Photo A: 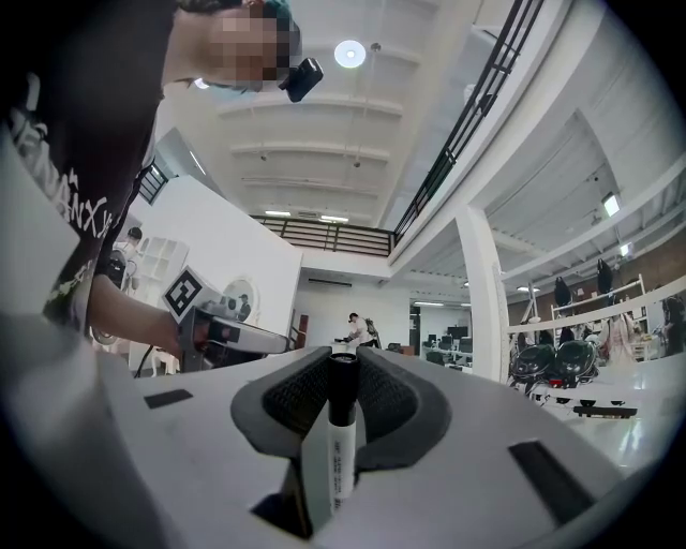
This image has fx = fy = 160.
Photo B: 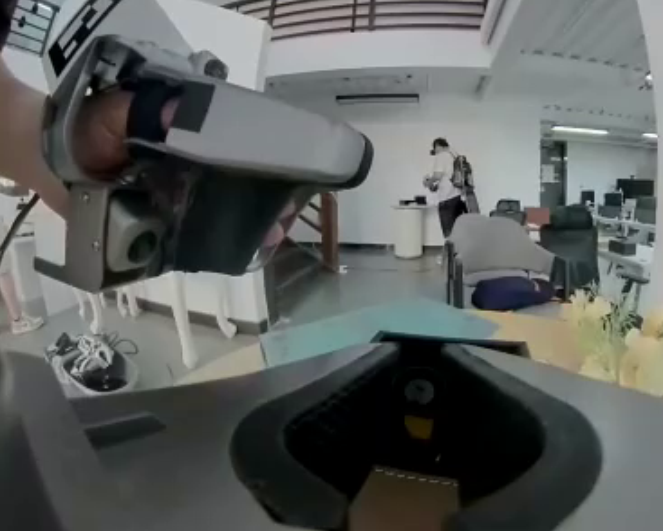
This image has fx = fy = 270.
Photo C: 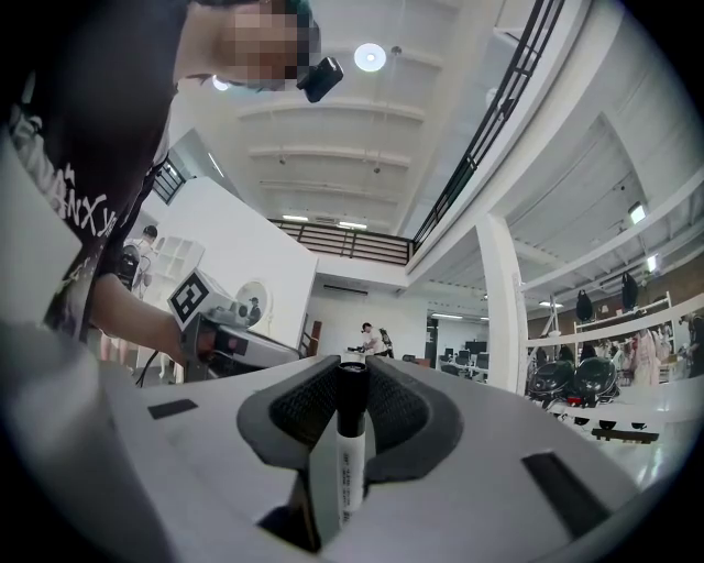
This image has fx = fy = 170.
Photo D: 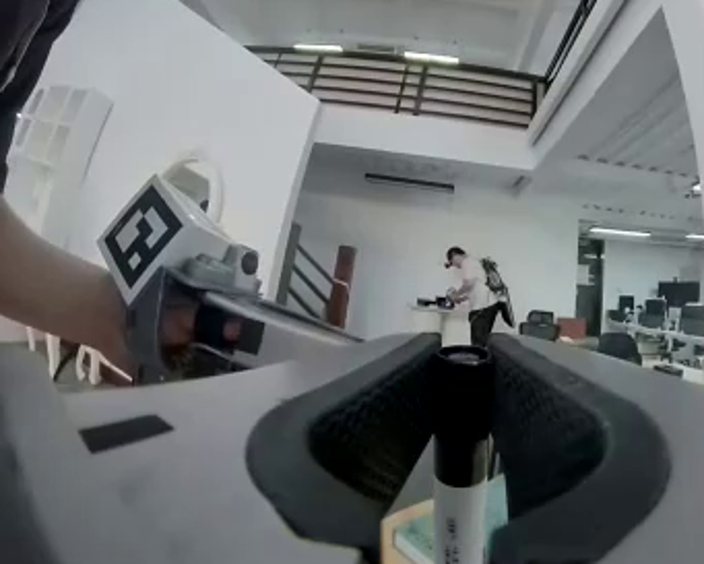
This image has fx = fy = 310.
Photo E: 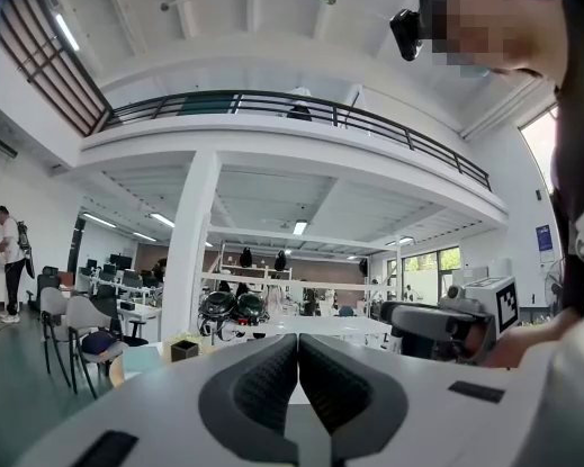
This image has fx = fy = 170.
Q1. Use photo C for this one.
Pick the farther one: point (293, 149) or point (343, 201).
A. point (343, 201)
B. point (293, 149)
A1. A. point (343, 201)

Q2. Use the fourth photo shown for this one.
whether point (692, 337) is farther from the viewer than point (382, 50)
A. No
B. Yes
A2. A. No

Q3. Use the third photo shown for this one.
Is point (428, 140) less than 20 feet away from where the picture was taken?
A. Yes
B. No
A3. A. Yes

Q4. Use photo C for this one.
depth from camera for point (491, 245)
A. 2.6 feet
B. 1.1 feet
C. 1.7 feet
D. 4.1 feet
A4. D. 4.1 feet

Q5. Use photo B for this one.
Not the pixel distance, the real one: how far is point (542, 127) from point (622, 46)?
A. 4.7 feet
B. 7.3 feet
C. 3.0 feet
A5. B. 7.3 feet

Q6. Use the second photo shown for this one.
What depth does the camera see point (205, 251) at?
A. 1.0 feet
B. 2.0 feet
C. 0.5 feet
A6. C. 0.5 feet

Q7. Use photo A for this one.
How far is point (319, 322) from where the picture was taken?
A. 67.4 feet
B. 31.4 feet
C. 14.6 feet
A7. C. 14.6 feet

